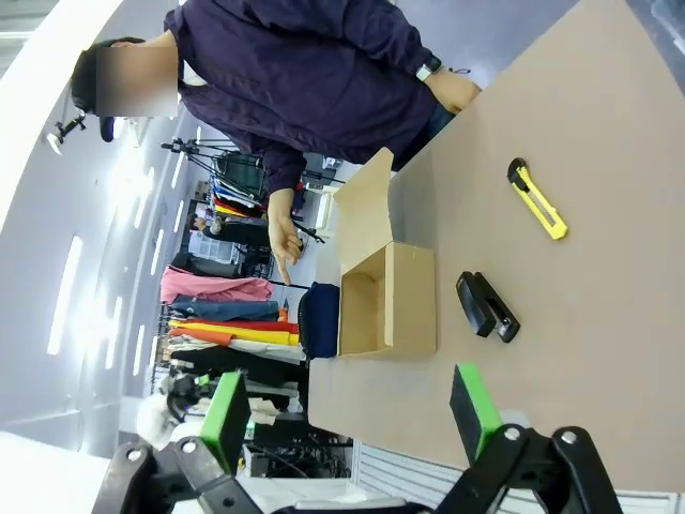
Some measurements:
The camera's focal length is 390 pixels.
In this photo, of the box at pixel (387, 299) and the knife at pixel (536, 198), the more distant one is the box.
The stapler at pixel (486, 306) has a depth from the camera of 1.6 feet.
From the look of it, point (189, 305) is 7.0 feet from the camera.
Point (392, 208) has a depth from the camera of 2.9 feet.
Between point (65, 46) and point (284, 186), the one that comes first in depth is point (284, 186).
